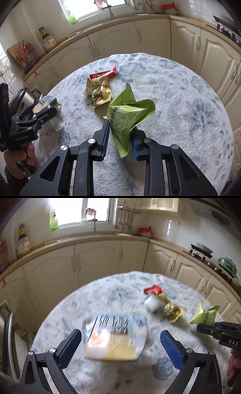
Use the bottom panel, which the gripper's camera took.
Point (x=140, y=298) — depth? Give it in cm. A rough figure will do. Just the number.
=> 21
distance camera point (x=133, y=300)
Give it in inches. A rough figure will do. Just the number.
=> 8
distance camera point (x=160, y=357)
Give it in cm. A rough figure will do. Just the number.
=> 12
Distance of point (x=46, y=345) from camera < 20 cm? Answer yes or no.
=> yes
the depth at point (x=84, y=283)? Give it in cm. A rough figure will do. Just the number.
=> 76
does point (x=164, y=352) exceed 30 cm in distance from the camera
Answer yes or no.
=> no
